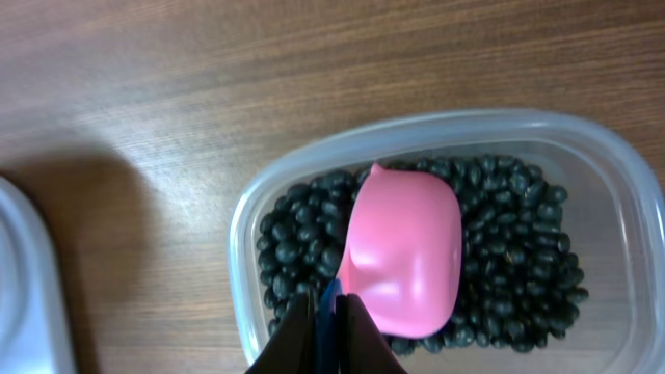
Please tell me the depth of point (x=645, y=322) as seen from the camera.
Roughly 7.0 inches
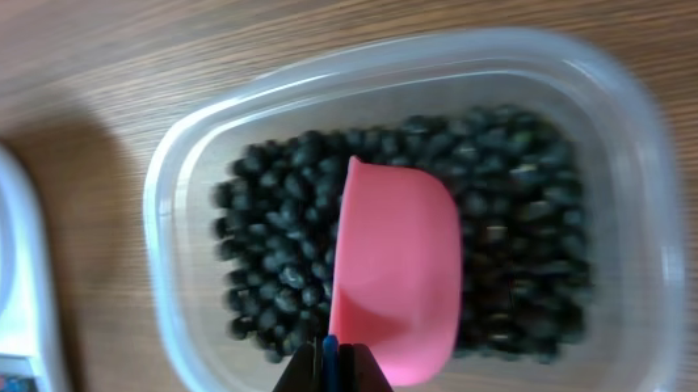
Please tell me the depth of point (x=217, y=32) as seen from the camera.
Roughly 9.0 inches
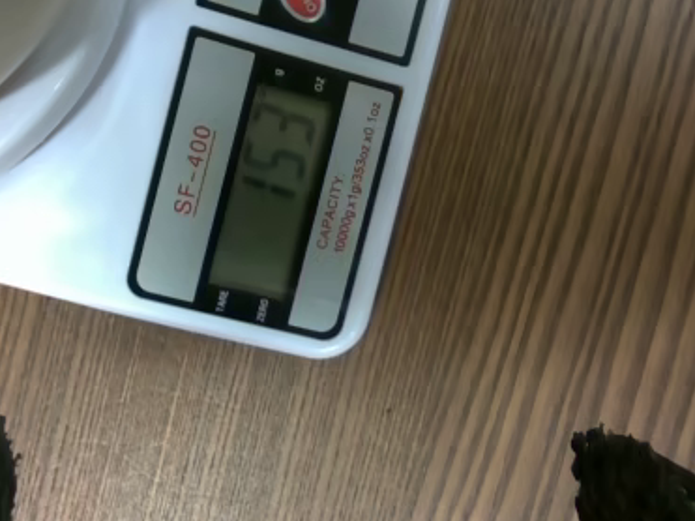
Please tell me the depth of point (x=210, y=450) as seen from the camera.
Roughly 6.9 inches
